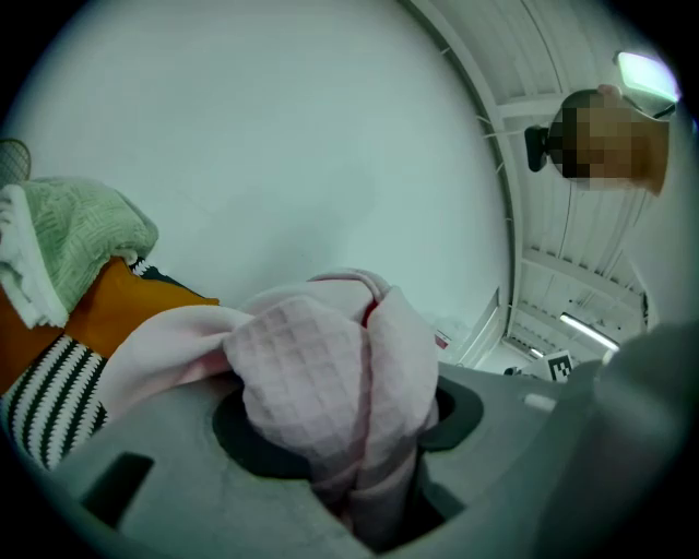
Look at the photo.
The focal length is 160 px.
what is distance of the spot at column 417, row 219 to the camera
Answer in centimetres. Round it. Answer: 88
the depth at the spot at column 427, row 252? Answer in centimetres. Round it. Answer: 101
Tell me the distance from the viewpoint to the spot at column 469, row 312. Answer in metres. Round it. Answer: 1.74
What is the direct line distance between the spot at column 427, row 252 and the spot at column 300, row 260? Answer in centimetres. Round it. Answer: 79
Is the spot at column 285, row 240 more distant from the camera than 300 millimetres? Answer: Yes.
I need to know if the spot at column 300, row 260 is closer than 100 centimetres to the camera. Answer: Yes.
